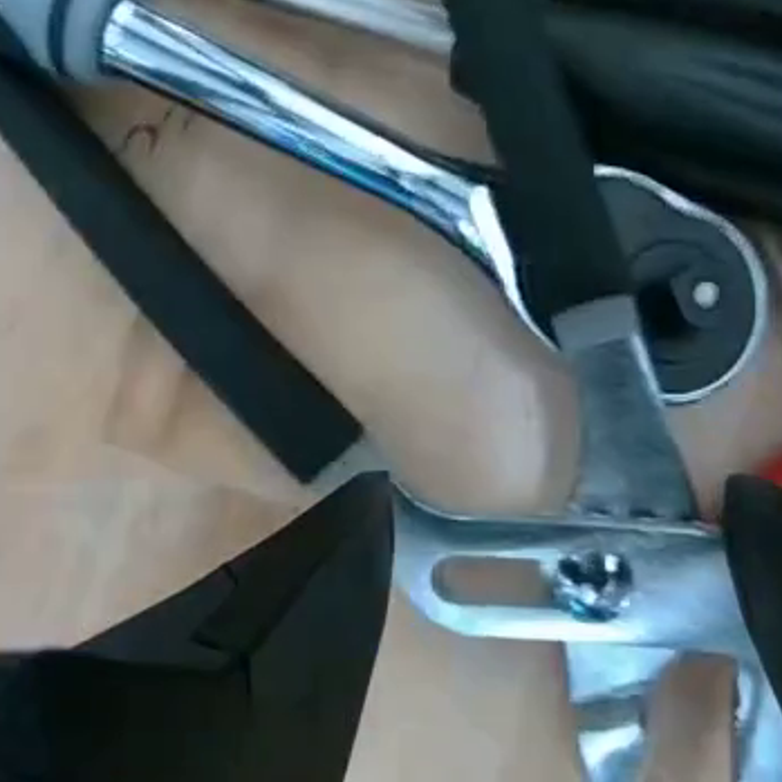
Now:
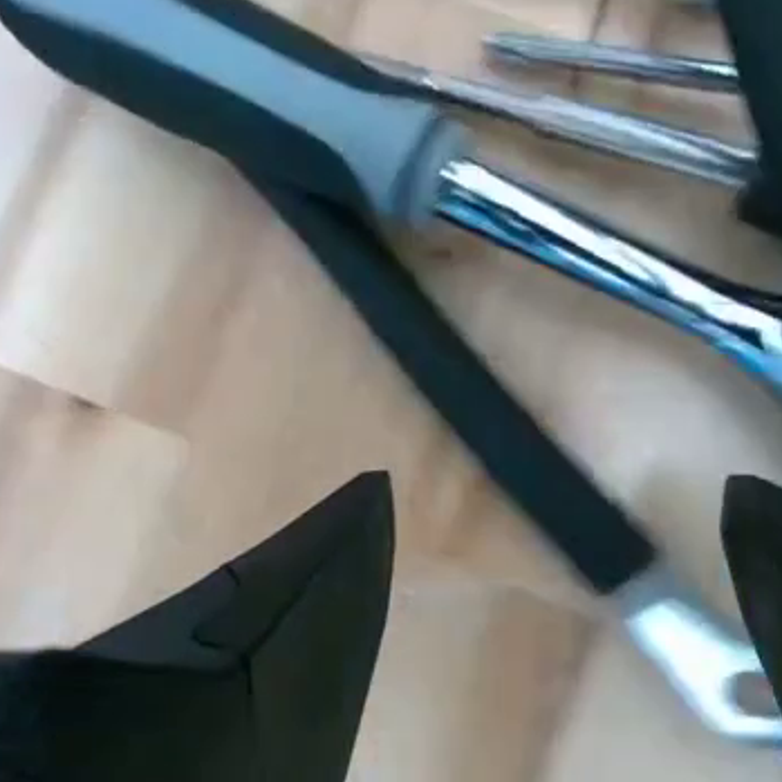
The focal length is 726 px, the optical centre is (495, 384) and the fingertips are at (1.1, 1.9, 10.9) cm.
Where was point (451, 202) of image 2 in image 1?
[123, 55]
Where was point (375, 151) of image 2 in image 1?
out of view
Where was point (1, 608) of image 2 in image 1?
out of view
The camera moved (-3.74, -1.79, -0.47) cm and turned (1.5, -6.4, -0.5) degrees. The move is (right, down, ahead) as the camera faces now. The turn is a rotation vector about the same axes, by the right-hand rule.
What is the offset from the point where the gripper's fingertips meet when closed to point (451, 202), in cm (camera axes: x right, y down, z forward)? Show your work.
In image 1: (123, 55)
Lens distortion: small
Without the rotation = (123, 55) rotated by (-1.5, 6.4, 0.5) degrees = (226, 90)
Disparity in x = 226 - 451 = -225 px
Pixels from centre = 226 - 495 = -269 px
Depth = (focal length · move right - pixels from centre · move ahead) / disparity = (726 · (-3.74) - (-269) · (-0.47)) / (-225) = (-2715.24 - 126.43) / (-225) = -2841.67 / (-225) = 12.6 cm
Right of the camera = (x - centre x) · depth / focal length = (451 - 495) · 12.6 / 726 = -0.8 cm
Down from the camera = (y - centre y) · depth / focal length = (202 - 384) · 12.6 / 726 = -3.2 cm
Offset = (right, down, depth) - fingertips = (-0.8, -3.2, 12.6) - (1.1, 1.9, 10.9) = (-1.9, -5.1, 1.7) cm
Would the fingertips close on that exact spot? no
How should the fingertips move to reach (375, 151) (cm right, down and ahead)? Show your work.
In image 1: out of view, so can't triangulate
Estimated depth ≈ 11.9 cm
Right of the camera = (x - centre x) · depth / focal length = (375 - 495) · 11.9 / 726 = -2.0 cm
Down from the camera = (y - centre y) · depth / focal length = (151 - 384) · 11.9 / 726 = -3.8 cm
Offset = (right, down, depth) - fingertips = (-2.0, -3.8, 11.9) - (1.1, 1.9, 10.9) = (-3.1, -5.7, 1.0) cm
Would the fingertips close on that exact spot? no
